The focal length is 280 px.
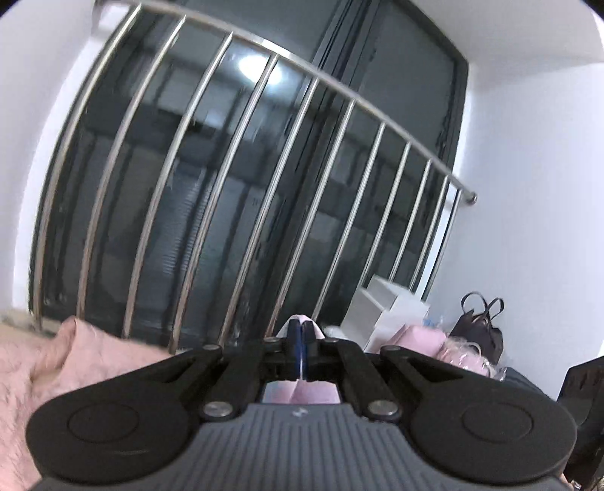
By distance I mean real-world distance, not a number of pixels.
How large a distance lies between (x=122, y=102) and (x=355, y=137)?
68.9cm

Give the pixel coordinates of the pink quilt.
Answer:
[45,369]

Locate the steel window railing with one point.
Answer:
[226, 165]

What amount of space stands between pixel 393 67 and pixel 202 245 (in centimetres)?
98.8

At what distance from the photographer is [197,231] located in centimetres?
63.4

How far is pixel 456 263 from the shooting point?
106.7 cm

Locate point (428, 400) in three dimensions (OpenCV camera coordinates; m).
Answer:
(0.032, 0.036, 0.059)

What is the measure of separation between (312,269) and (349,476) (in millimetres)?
807

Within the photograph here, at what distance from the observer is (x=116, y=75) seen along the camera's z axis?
48.2cm

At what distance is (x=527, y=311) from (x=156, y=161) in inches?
50.09

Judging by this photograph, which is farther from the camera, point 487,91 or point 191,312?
point 487,91

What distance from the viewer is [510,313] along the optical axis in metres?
0.828

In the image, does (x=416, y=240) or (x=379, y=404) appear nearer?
(x=379, y=404)

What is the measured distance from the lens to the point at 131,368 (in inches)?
21.72

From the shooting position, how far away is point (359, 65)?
82.7 cm

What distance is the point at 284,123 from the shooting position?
0.724 metres

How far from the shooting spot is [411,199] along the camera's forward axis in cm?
97.4

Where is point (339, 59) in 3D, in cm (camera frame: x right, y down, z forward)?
(13.2, -68.3, 79.0)

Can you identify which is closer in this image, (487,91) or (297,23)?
(297,23)
